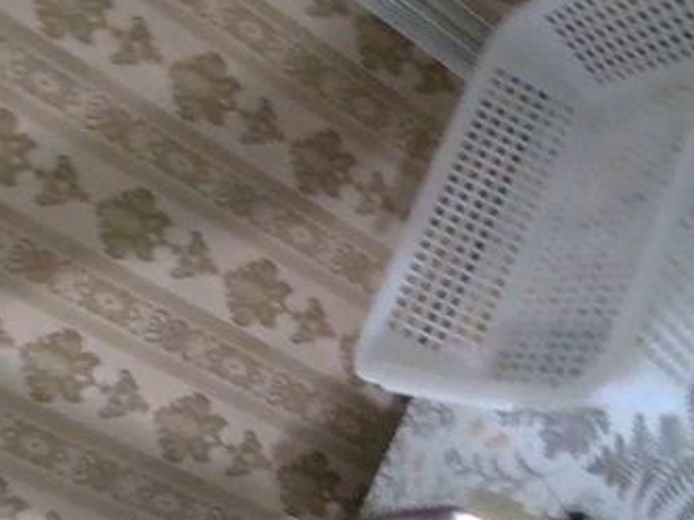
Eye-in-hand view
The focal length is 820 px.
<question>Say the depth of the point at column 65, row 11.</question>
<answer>68.7 centimetres.</answer>
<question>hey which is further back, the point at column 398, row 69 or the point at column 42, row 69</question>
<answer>The point at column 398, row 69.</answer>
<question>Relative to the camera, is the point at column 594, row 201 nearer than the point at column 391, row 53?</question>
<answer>Yes.</answer>
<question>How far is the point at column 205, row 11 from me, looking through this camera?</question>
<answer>74.5 centimetres.</answer>
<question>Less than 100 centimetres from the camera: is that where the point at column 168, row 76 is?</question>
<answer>Yes.</answer>
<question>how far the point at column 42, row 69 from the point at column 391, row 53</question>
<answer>34.0 centimetres.</answer>
